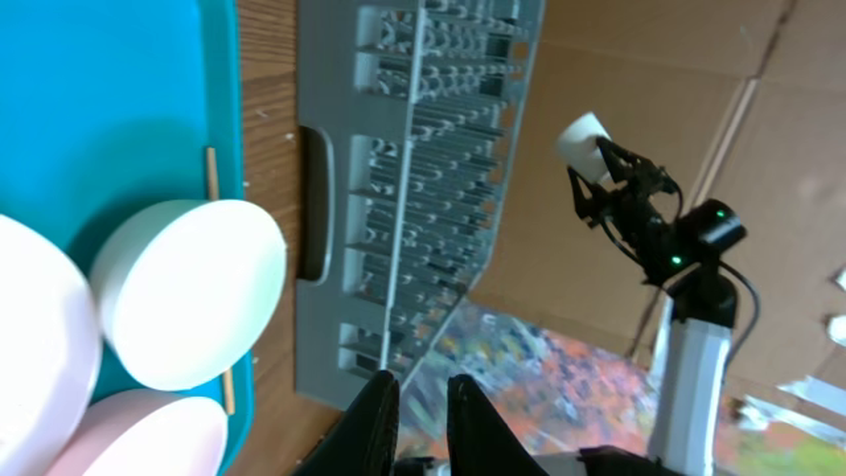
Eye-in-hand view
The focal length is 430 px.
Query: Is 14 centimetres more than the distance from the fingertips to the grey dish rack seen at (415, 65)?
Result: Nope
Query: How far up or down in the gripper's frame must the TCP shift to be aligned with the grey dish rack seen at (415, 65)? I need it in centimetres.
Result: Up 4.8 centimetres
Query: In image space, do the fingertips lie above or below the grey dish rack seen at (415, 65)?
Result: Below
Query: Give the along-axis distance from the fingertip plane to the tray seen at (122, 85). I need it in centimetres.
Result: ~16.5 centimetres
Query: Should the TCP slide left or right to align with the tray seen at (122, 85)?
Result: Left
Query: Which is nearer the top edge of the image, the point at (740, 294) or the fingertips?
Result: The point at (740, 294)
